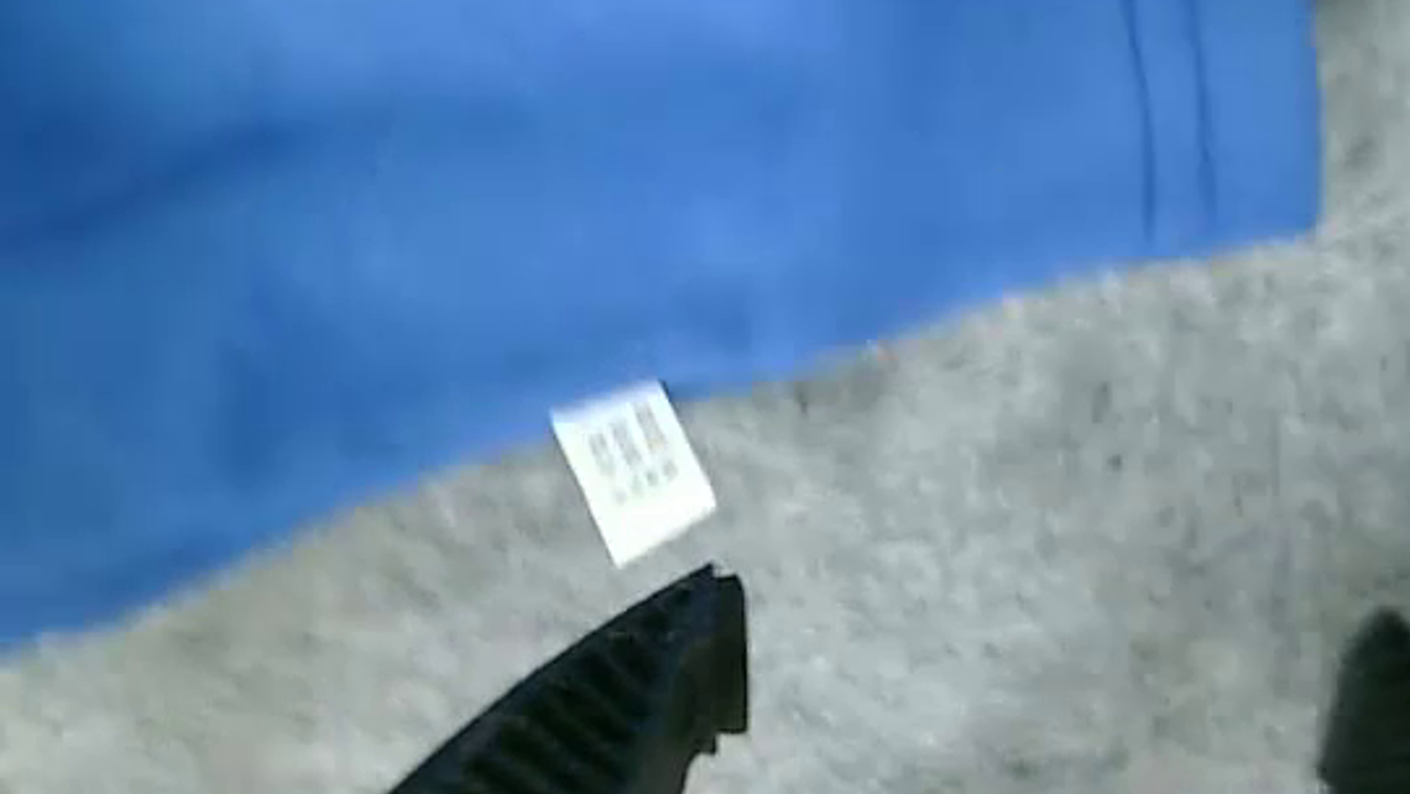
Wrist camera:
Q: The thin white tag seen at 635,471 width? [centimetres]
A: approx. 1.8cm
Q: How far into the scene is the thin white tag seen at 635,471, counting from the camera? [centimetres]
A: approx. 17.3cm
